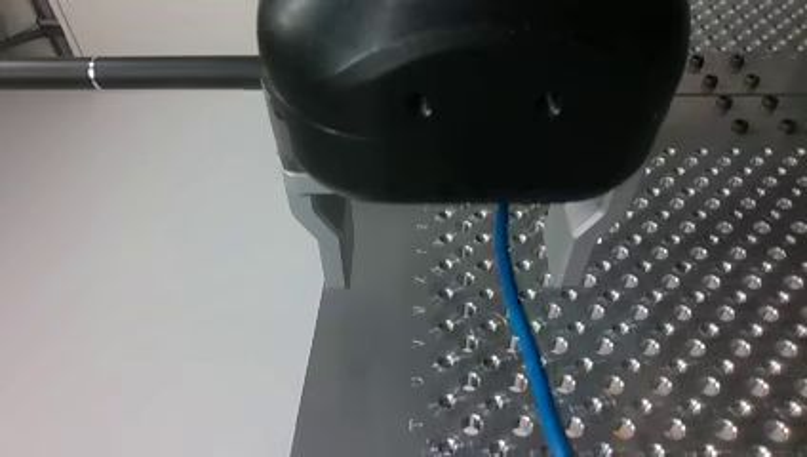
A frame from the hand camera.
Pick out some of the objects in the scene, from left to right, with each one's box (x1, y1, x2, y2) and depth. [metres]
1. black metal tube: [0, 57, 263, 89], 0.530 m
2. black screw: [716, 95, 733, 112], 0.396 m

